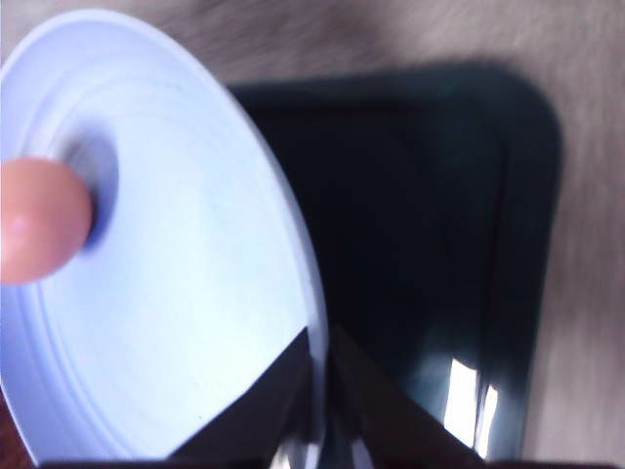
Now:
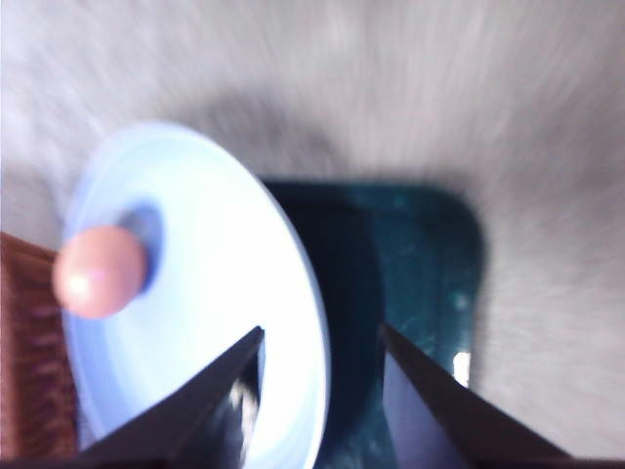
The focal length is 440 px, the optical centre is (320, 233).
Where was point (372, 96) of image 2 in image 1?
out of view
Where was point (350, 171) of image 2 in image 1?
[366, 67]
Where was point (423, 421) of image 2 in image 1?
on the gripper
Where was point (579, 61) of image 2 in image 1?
out of view
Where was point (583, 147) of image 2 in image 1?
out of view
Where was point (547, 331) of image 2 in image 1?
out of view
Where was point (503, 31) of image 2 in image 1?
out of view
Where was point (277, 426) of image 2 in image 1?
hidden
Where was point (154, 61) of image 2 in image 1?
out of view
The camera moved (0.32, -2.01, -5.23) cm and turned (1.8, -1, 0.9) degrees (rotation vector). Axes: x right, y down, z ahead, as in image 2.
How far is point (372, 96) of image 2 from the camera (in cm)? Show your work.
Match in image 1: out of view, so can't triangulate
Depth ≈ 18.1 cm
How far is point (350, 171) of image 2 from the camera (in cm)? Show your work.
Match in image 1: (366, 67)
Lens distortion: small
Corrected for the turn = (366, 67) rotated by (-1.8, 1, -0.9) degrees = (371, 82)
Disparity in y = 82 - 171 = -89 px
Pixels from centre = 82 - 233 = -151 px
Depth = (focal length × move down - pixels from centre × move ahead) / disparity = (440 × (-2.01) - (-151) × (-5.23)) / (-89) = (-884.4 - 789.73) / (-89) = -1674.13 / (-89) = 18.8 cm
